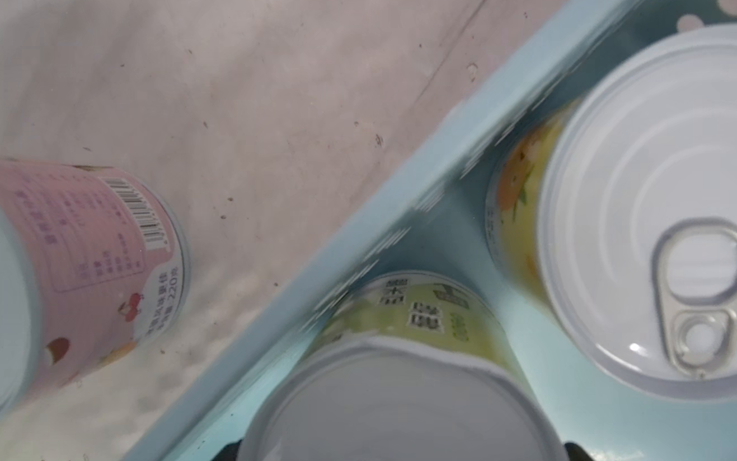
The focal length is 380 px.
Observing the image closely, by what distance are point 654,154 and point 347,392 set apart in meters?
0.080

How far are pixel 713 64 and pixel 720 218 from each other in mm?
30

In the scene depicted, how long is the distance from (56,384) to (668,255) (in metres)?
0.168

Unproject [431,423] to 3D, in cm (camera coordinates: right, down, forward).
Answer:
(1.4, 3.9, 7.8)

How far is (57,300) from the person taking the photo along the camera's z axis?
0.359ft

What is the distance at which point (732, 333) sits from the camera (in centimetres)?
7.6

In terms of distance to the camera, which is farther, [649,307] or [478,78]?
[478,78]

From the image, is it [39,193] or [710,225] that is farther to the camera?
[39,193]

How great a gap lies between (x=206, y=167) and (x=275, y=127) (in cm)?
3.1

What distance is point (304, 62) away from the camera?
149 mm

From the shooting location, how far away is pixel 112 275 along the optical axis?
0.126 m

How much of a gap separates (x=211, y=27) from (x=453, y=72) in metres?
0.092

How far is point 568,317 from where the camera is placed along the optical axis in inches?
3.16

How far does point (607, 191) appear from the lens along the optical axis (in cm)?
7.7

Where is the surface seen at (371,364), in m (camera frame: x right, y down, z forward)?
(0.001, 0.026, 0.078)

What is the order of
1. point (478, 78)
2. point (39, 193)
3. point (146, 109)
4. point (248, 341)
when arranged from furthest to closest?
point (146, 109) → point (478, 78) → point (39, 193) → point (248, 341)

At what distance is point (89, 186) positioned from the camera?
0.444 ft

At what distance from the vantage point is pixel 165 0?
155mm

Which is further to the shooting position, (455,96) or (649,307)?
(455,96)

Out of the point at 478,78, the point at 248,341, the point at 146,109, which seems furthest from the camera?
the point at 146,109

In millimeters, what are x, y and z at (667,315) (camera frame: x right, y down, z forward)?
(68, 18, 78)

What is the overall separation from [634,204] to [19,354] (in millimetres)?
155

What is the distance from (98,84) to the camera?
162 millimetres
